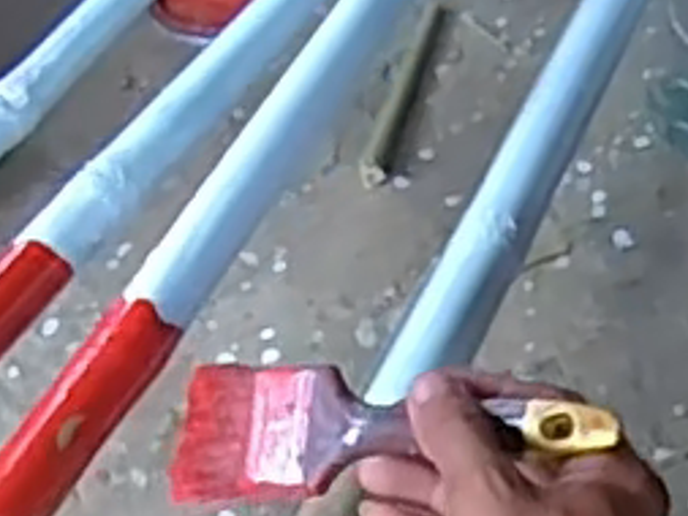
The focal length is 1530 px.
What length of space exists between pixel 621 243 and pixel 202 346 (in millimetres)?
276

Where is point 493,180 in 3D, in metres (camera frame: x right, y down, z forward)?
(0.076, -0.039, 0.777)

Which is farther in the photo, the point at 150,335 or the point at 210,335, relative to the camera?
the point at 210,335

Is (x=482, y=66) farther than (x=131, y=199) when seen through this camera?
Yes

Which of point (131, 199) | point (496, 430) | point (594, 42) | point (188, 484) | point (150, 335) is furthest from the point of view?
point (594, 42)

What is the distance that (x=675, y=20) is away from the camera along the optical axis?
3.290ft

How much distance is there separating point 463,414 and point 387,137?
56.1 cm

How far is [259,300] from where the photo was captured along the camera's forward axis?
953 mm

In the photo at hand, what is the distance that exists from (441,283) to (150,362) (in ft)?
0.511

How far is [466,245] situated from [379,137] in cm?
31.7

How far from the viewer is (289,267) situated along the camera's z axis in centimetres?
97.5

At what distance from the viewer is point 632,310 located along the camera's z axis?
3.122 feet

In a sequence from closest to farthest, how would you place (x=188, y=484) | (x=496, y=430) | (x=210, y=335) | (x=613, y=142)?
(x=496, y=430)
(x=188, y=484)
(x=210, y=335)
(x=613, y=142)

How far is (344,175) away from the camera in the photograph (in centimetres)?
102.7

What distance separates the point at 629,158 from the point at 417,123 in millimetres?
146

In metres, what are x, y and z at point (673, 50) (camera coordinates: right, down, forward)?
(0.218, -0.138, 1.018)

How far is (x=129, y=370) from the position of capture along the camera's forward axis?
2.094ft

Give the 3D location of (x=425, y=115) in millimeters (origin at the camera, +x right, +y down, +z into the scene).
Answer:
(57, -100, 1064)

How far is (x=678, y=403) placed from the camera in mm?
895

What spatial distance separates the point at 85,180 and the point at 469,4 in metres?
0.469

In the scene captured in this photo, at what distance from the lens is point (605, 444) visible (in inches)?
19.60

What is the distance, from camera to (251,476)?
57.0 centimetres

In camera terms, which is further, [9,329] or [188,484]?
[9,329]
